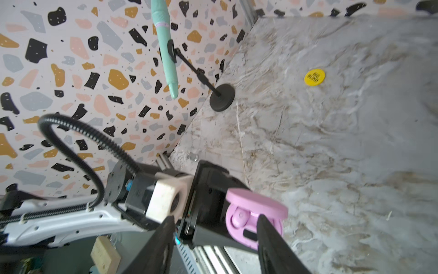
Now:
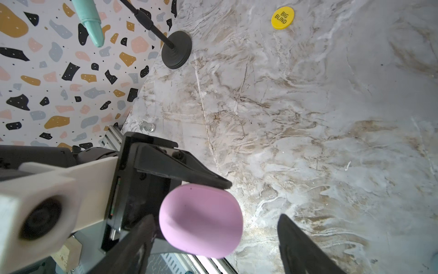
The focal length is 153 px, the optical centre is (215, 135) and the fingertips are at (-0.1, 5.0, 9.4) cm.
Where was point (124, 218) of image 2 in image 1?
[198, 218]
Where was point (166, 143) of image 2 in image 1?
[224, 170]
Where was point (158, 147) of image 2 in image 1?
[221, 172]
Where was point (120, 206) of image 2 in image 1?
[195, 209]
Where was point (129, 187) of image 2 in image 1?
[202, 197]
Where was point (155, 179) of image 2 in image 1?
[215, 195]
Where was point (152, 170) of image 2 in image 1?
[218, 187]
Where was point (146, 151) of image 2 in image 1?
[215, 174]
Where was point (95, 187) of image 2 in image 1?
[185, 193]
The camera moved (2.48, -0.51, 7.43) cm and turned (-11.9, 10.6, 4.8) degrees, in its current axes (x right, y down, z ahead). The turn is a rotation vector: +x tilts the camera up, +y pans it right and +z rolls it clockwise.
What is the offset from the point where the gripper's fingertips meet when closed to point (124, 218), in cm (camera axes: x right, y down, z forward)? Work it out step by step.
Same point in image 1: (198, 218)
Lens distortion: small
Without the rotation = (198, 218) rotated by (11.9, -10.6, -4.8) degrees = (177, 185)
Parallax in x = 177 − 124 = 53 px
Pixels from centre = 177 − 215 = -38 px
Depth = (focal length × move right − pixels from centre × move ahead) ÷ parallax = (153 × 2.48 − (-38) × 7.43) ÷ 53 = (379.44 − (-282.34)) ÷ 53 = 661.78 ÷ 53 = 12.5 cm
Right of the camera ≈ -7.4 cm
Down from the camera ≈ 6.3 cm
From the fingertips = (right, down, depth) − fingertips = (-7.4, 6.3, 12.5) − (-0.1, 5.0, 9.4) = (-7.3, 1.3, 3.1) cm
Would the fingertips close on that exact spot? no
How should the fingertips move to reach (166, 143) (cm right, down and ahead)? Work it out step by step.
Same point in image 1: (224, 170)
Lens distortion: small
Without the rotation = (224, 170) rotated by (11.9, -10.6, -4.8) degrees = (197, 138)
Parallax in x = 197 − 166 = 31 px
Pixels from centre = 197 − 215 = -18 px
Depth = (focal length × move right − pixels from centre × move ahead) ÷ parallax = (153 × 2.48 − (-18) × 7.43) ÷ 31 = (379.44 − (-133.74)) ÷ 31 = 513.18 ÷ 31 = 16.6 cm
Right of the camera = (x − centre x) × depth ÷ focal length = (166 − 215) × 16.6 ÷ 153 = -5.3 cm
Down from the camera = (y − centre y) × depth ÷ focal length = (143 − 135) × 16.6 ÷ 153 = 0.9 cm
From the fingertips = (right, down, depth) − fingertips = (-5.3, 0.9, 16.6) − (-0.1, 5.0, 9.4) = (-5.2, -4.1, 7.2) cm
Would the fingertips close on that exact spot? no
